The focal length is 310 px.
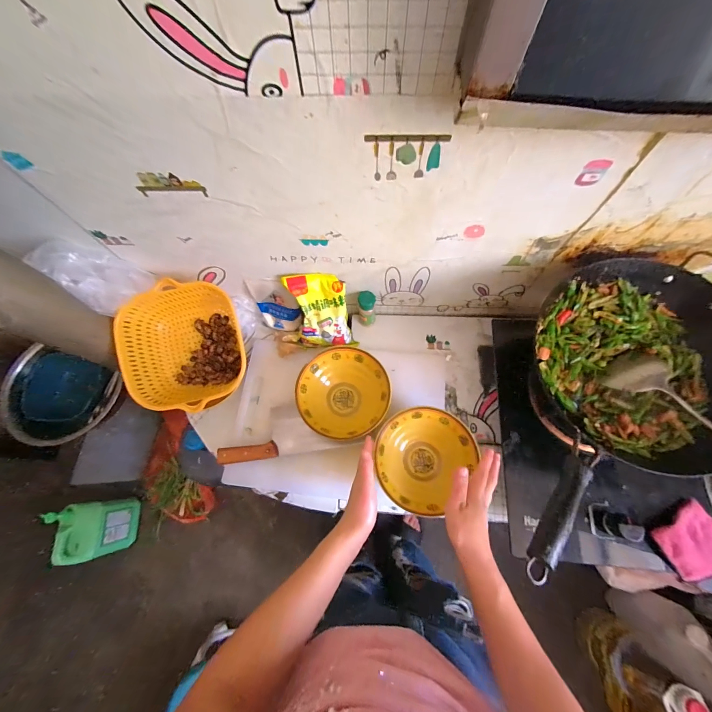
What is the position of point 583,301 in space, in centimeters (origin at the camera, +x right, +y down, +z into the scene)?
(38.3, -9.2, 51.8)

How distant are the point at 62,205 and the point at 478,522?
0.783 meters

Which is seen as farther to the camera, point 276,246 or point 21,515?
point 21,515

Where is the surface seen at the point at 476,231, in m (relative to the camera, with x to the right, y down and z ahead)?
(0.186, -0.193, 0.475)

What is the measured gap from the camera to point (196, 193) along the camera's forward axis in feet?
1.451

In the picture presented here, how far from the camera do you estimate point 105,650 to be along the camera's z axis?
1080 millimetres

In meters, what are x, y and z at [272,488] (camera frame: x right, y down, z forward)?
(-0.180, 0.287, 0.668)

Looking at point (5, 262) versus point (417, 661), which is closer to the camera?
point (417, 661)

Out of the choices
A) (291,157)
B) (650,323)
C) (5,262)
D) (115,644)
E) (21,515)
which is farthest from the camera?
(115,644)

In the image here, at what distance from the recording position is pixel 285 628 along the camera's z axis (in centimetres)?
33.1

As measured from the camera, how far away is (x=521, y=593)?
117.5 cm

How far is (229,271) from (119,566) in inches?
50.55

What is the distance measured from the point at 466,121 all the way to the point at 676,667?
1525 mm

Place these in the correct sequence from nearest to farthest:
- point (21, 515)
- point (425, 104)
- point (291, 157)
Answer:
point (425, 104)
point (291, 157)
point (21, 515)

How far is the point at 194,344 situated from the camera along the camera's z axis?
69.0cm

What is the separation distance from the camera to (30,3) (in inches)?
10.46

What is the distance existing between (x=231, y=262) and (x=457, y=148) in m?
0.444

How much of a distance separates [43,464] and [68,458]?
58mm

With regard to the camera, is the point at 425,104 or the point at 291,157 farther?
the point at 291,157

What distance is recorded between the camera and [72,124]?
379 millimetres

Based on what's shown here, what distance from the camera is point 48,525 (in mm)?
1009

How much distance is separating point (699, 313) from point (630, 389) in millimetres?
174

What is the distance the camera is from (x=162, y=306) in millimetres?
658
